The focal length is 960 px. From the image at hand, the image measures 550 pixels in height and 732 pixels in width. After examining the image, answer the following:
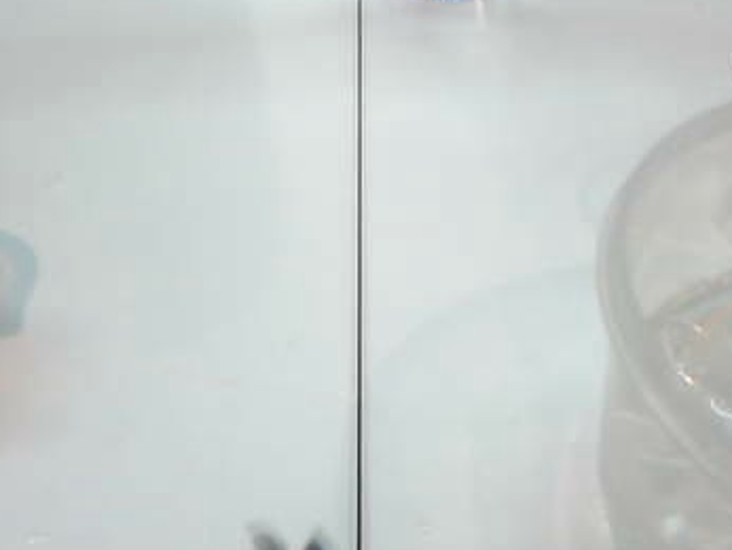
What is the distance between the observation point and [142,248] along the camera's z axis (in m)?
0.318

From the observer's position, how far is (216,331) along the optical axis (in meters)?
0.288

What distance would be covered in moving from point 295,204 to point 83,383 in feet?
0.312

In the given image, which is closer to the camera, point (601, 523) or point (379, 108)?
point (601, 523)

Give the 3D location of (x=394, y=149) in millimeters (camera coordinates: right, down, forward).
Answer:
(11, -46, 352)

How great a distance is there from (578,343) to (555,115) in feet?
0.393

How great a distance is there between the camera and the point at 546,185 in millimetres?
332

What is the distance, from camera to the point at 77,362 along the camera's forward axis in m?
0.281

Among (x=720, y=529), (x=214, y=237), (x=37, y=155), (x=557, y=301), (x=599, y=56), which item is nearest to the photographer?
(x=720, y=529)

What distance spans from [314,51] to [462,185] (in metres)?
0.114

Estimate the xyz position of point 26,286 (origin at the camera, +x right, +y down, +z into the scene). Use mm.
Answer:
(-106, 3, 306)

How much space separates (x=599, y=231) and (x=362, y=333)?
86mm

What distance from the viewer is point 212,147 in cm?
35.9

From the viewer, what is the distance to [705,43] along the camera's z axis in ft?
1.310

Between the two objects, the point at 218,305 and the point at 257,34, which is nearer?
the point at 218,305

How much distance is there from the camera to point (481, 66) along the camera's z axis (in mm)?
394

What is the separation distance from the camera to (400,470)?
24.8cm

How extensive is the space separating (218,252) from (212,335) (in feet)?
0.123

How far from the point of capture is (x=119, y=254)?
31.5 centimetres

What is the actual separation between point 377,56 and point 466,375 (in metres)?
0.182

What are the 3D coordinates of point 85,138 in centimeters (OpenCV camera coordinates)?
(-10.7, -5.2, 36.7)

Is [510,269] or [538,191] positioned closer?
[510,269]

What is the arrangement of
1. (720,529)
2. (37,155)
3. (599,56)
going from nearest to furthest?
(720,529) < (37,155) < (599,56)
